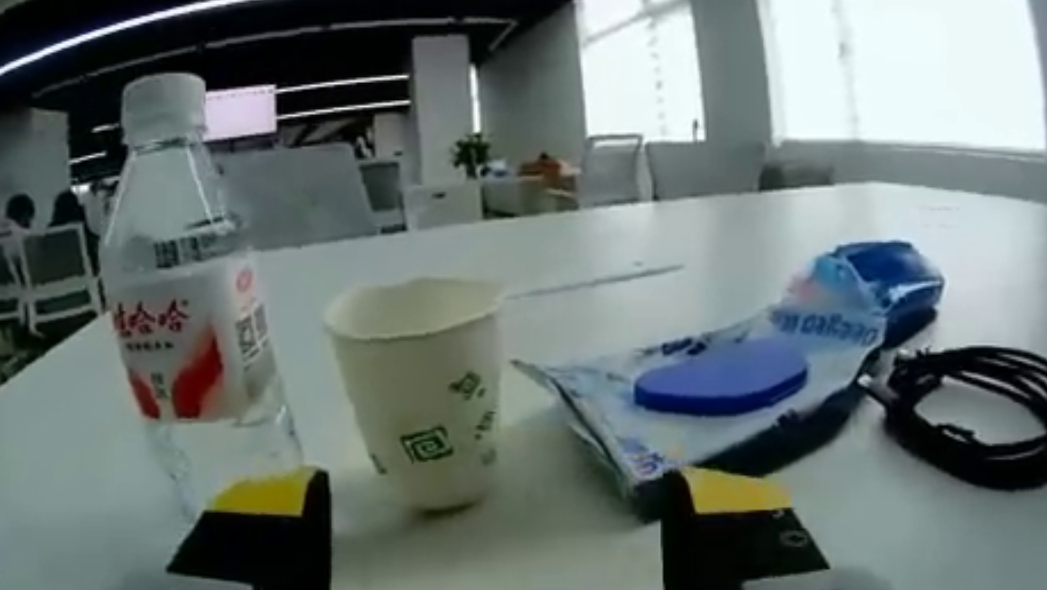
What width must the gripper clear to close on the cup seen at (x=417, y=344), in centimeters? 5.4 cm
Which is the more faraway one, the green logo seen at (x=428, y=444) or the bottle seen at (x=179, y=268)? The green logo
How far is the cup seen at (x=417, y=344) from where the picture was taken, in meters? 0.152 m
